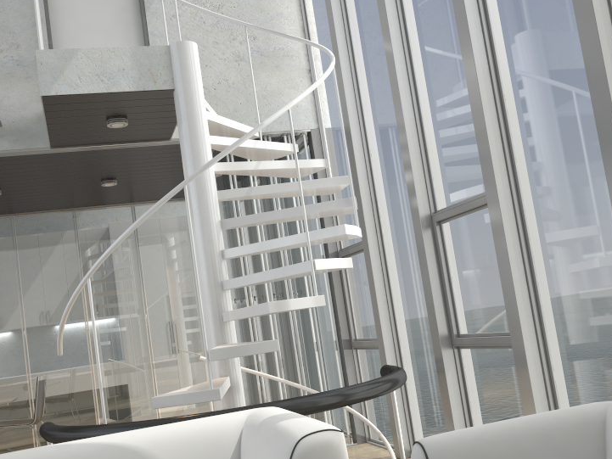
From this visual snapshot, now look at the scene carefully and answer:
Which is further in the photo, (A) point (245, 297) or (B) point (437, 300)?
(A) point (245, 297)

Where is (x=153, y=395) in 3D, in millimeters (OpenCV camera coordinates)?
(-1736, 1890, 8504)

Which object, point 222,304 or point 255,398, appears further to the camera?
point 255,398

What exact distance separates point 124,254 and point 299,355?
3.23 m

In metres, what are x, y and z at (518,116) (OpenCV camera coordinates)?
(1.06, -0.56, 3.77)

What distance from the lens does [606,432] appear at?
2145mm

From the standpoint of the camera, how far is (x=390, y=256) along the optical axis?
5.45 m

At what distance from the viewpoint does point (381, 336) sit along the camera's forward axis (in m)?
5.48

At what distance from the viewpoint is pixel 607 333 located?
3.29 metres

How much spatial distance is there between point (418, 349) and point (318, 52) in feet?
9.06

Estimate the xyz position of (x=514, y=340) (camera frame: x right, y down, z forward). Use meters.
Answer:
(1.05, 0.56, 3.79)

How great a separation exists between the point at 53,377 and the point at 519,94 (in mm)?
6323

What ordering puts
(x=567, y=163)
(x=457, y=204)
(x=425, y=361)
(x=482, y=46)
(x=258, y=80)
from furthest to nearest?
(x=258, y=80) → (x=425, y=361) → (x=457, y=204) → (x=482, y=46) → (x=567, y=163)

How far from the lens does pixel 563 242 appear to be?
3526mm

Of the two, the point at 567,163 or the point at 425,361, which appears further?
the point at 425,361

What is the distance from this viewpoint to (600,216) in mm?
3261

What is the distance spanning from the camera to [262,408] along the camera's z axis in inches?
133

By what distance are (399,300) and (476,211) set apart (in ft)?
4.38

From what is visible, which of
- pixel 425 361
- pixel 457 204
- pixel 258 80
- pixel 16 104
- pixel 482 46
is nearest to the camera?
pixel 482 46

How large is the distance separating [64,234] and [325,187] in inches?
174

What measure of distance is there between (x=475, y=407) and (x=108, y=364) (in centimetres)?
508

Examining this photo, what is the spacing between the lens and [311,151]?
21.6 feet

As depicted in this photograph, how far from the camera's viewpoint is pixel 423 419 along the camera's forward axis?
5.20 metres
